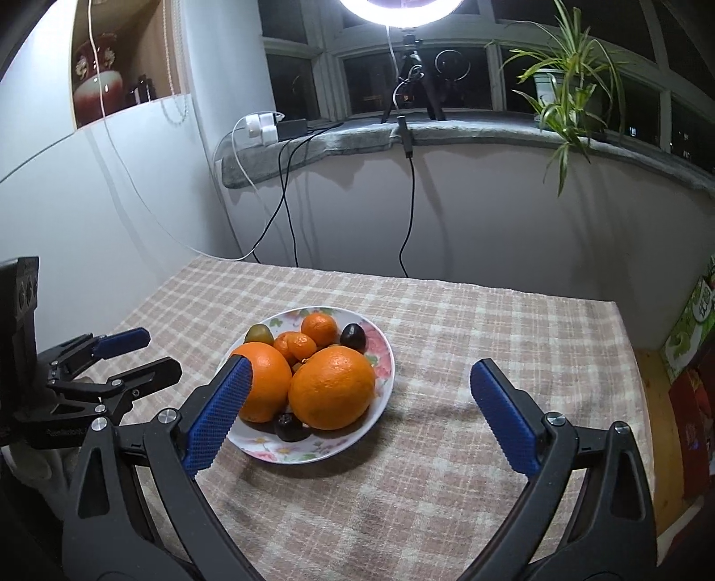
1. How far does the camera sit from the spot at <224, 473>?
18.1 cm.
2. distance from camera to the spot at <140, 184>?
41.2 cm.
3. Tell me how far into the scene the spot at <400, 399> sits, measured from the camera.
23.3 cm.
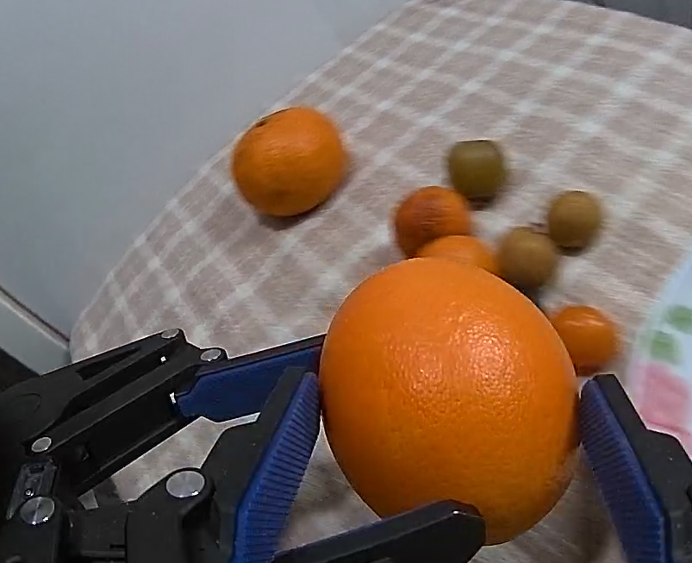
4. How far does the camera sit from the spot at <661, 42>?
26.9 cm.
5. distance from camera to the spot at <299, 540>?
20.8 cm.
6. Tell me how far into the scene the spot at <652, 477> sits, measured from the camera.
7.3 cm.
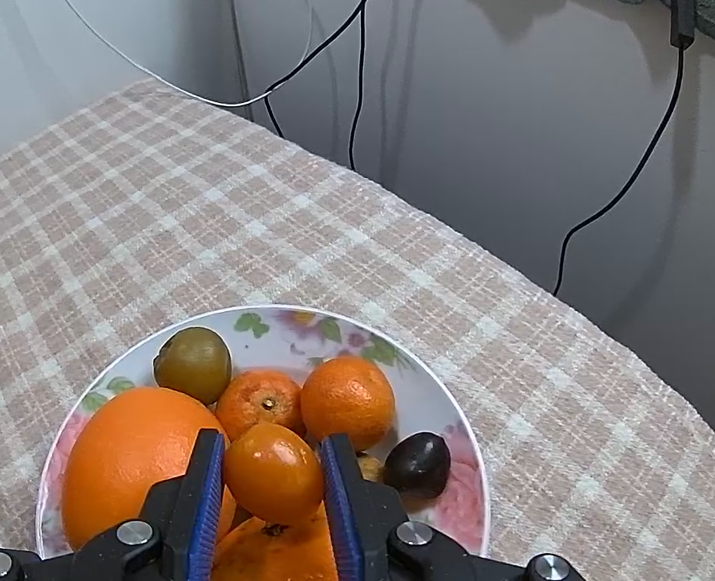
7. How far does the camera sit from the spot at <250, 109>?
60.6 cm.
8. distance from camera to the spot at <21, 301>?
24.6 cm.
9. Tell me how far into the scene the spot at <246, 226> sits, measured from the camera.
29.3 cm.
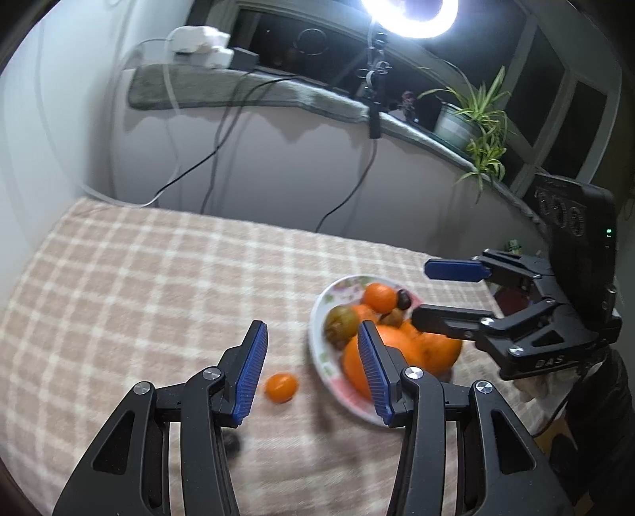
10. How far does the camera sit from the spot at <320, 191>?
48.7 cm.
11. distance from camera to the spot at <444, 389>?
6.9 cm.
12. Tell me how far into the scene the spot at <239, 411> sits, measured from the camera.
6.7 cm.
